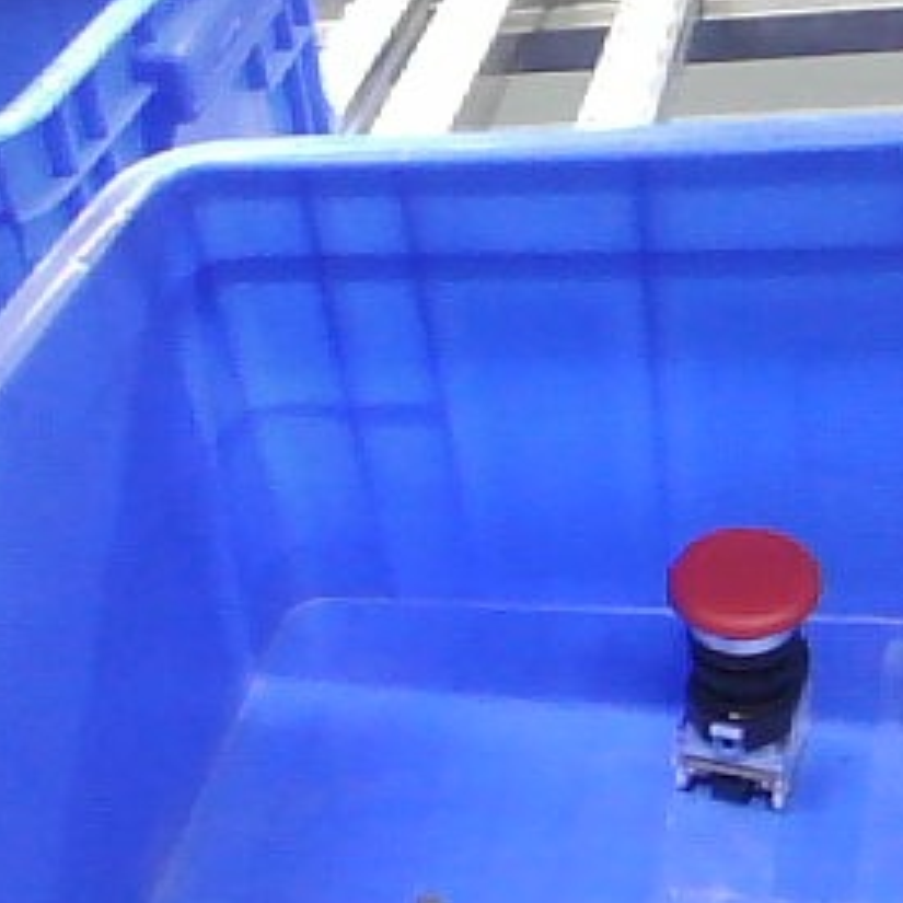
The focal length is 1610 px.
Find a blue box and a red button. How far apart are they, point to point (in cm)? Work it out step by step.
Blue box: pixel (251, 572), depth ≈ 51.7 cm
Red button: pixel (747, 582), depth ≈ 41.0 cm
Gap in the image plane ≈ 13.5 cm
Depth gap = 51.7 - 41.0 = 10.7 cm
Distance = sqrt(gap in the image plane^2 + depth gap^2) = sqrt(13.5^2 + 10.7^2) = 17.2 cm
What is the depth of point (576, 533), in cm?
49.9
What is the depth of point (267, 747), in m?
0.50
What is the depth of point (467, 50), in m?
0.87
